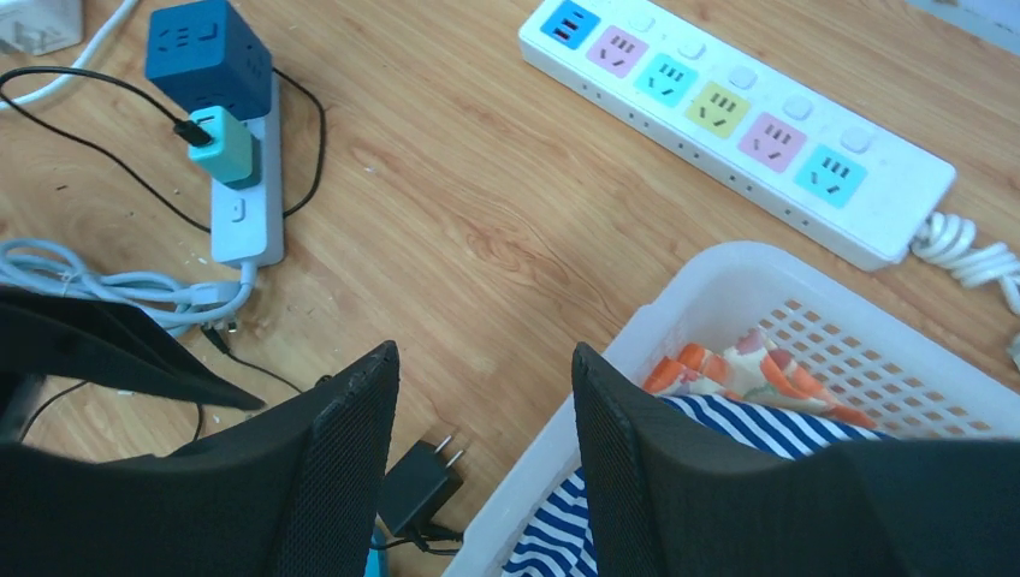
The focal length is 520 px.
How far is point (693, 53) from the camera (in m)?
0.36
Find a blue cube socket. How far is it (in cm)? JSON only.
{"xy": [207, 57], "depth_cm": 34.6}
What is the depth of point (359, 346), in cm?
37.6
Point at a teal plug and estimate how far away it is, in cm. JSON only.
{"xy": [227, 156], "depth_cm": 34.8}
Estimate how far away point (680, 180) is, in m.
0.38
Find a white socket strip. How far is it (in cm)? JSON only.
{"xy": [837, 177], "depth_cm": 33.1}
